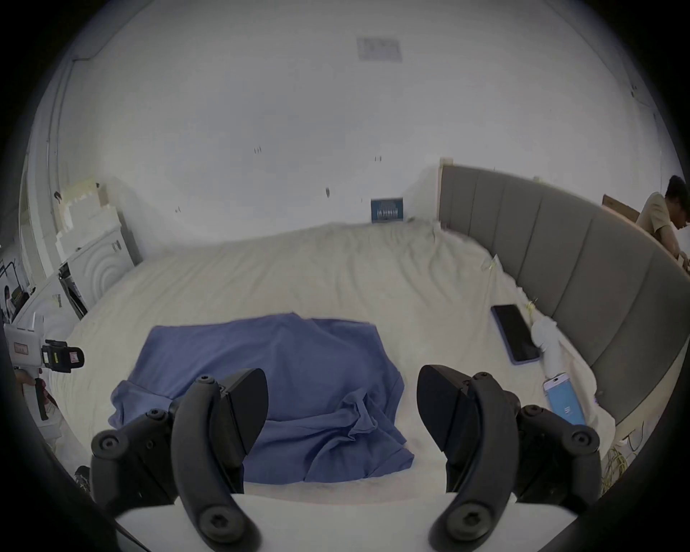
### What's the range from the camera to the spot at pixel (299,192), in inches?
39.5 in

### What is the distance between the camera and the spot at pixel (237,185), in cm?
95.5 cm

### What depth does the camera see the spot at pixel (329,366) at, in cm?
35.0 cm

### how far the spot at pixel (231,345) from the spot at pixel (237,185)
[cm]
92.9 cm

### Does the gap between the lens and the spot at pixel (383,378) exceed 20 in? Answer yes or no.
no

